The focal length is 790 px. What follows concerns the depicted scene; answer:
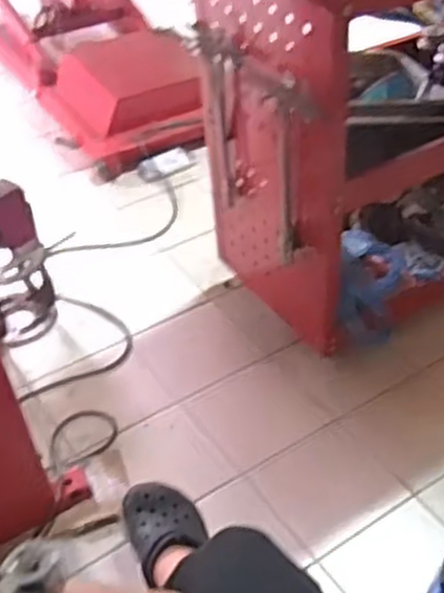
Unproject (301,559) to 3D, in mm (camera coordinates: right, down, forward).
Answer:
(119, 400, 1171)

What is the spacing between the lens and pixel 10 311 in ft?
5.465

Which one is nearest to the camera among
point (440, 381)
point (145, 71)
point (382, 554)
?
point (382, 554)

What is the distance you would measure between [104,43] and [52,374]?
5.383ft

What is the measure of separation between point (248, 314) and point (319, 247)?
49.6cm

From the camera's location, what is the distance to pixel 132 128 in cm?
205.6

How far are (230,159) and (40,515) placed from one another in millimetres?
675

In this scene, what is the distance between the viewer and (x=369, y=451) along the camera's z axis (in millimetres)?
1379

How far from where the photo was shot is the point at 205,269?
1769 millimetres

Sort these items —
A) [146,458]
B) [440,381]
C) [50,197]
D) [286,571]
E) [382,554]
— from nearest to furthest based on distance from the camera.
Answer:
1. [286,571]
2. [382,554]
3. [146,458]
4. [440,381]
5. [50,197]

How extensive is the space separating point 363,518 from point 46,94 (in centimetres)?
159.4

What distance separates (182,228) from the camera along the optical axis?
183.2 cm

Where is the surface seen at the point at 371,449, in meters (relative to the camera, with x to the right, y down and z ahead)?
(0.267, 0.275, 1.383)

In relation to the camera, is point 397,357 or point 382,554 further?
point 397,357

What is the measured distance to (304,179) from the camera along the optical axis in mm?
1262

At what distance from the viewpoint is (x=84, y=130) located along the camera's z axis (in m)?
2.189

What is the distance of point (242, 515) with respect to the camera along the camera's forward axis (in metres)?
1.240

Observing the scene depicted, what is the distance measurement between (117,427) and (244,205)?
0.458 metres

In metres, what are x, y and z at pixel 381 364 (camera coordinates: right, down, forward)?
(0.326, 0.138, 1.587)

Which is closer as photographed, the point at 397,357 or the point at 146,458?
the point at 146,458

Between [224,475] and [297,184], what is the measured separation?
0.494m

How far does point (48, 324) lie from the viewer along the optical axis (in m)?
1.660

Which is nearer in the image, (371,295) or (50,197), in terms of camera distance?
(371,295)
